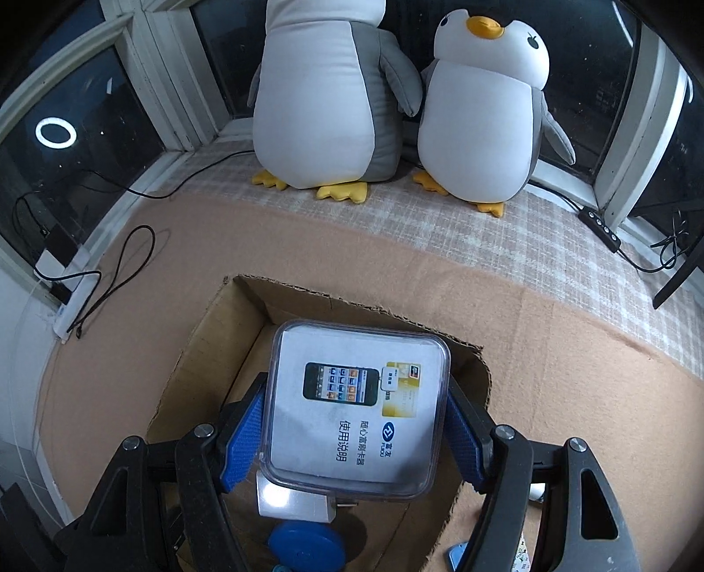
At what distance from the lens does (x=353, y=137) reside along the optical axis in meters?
0.226

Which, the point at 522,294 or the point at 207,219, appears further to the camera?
the point at 207,219

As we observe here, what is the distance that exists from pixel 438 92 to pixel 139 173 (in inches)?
21.39

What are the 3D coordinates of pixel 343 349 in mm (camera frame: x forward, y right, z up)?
(98, -4, -16)

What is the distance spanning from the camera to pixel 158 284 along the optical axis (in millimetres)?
259

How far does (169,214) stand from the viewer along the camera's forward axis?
322mm

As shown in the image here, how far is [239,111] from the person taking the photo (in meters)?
0.401

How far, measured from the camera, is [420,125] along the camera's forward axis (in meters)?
0.218

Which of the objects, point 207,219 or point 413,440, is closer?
point 413,440

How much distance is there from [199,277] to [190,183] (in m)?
0.228

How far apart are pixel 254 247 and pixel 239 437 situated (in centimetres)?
22.1

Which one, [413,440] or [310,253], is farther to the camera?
[310,253]

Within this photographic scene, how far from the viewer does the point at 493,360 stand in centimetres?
18.3

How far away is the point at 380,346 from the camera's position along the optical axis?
98 mm

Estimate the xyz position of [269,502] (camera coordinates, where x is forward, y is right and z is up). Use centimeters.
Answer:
(13.1, -5.3, -12.3)

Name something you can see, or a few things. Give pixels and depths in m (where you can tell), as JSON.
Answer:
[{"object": "cardboard box", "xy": [207, 335], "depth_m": 0.159}, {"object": "clear plastic case", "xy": [359, 407]}]

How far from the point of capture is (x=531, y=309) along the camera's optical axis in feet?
0.647
